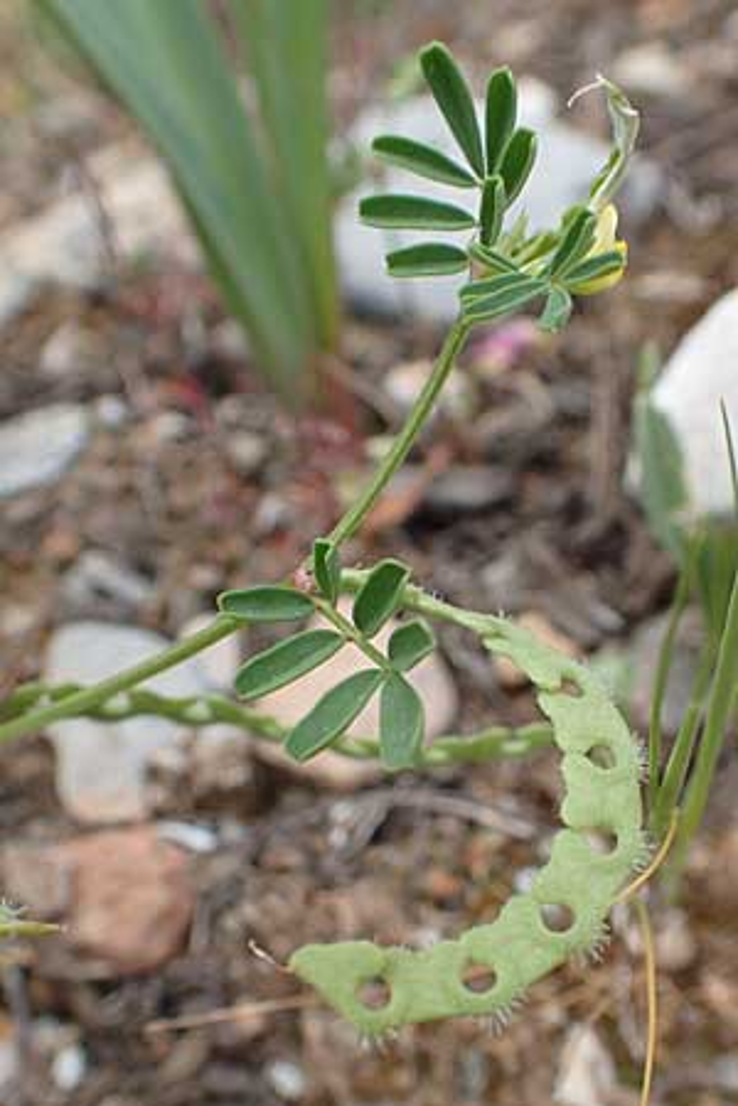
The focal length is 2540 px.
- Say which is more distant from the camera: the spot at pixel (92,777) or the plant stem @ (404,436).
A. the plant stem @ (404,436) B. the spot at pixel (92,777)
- B
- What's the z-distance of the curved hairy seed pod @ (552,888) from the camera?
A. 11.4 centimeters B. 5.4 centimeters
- A
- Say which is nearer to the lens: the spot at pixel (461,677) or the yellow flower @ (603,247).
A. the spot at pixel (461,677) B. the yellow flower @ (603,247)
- B
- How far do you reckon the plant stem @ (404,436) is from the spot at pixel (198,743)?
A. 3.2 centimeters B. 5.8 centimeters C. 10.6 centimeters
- B
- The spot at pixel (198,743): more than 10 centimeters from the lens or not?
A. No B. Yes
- B
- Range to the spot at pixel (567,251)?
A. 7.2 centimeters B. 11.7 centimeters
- B
